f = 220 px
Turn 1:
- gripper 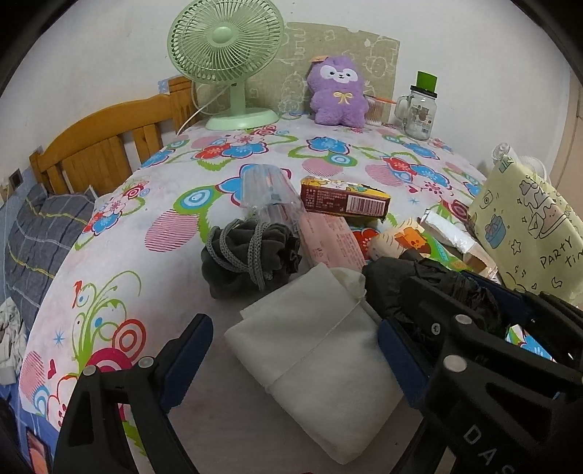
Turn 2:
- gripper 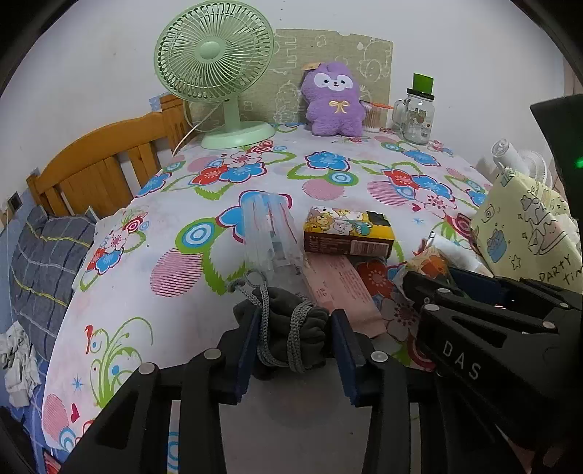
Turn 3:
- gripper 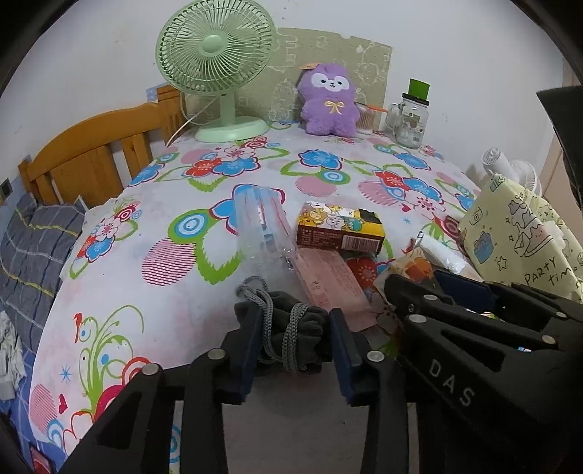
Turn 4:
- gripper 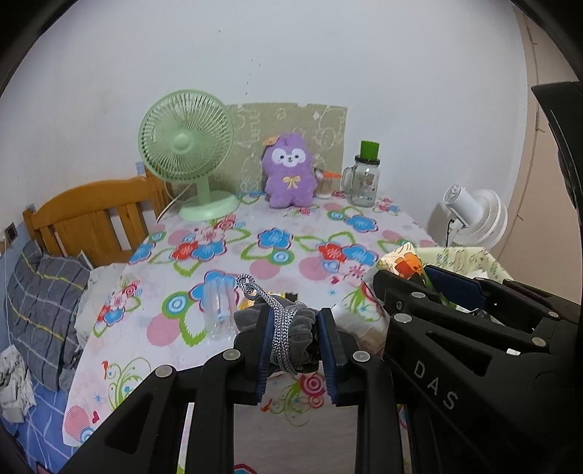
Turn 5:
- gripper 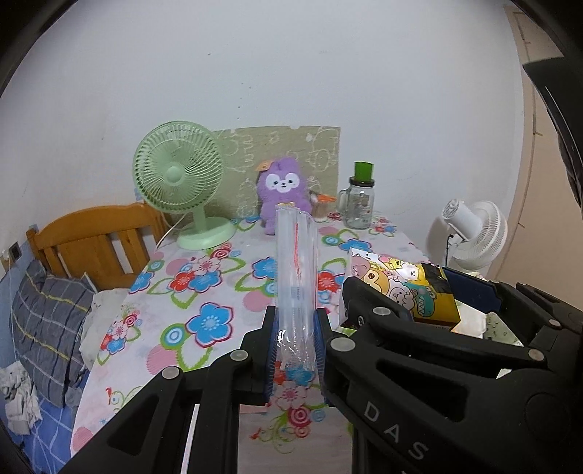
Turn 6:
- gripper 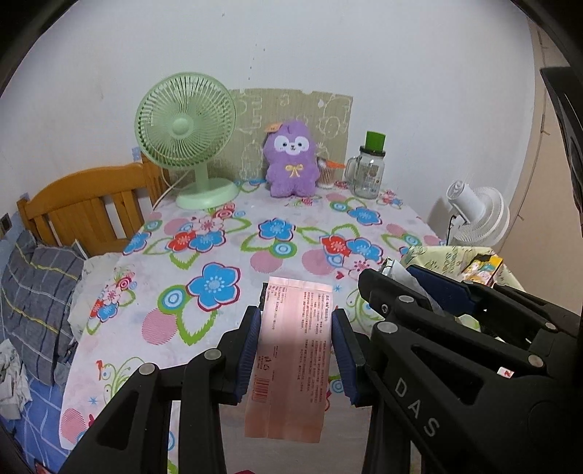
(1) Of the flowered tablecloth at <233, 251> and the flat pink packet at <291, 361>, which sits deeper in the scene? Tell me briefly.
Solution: The flowered tablecloth, I'd say.
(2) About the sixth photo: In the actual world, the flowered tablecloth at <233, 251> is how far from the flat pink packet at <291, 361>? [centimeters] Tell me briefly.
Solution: It comes to 30.7 centimetres.
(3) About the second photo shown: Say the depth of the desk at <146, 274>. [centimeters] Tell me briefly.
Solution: 18.6 centimetres, roughly.
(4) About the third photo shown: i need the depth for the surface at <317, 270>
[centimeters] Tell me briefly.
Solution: Depth: 17.2 centimetres.
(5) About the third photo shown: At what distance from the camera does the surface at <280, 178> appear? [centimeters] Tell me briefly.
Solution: About 29.1 centimetres from the camera.
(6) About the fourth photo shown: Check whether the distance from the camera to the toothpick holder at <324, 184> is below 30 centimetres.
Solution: No.
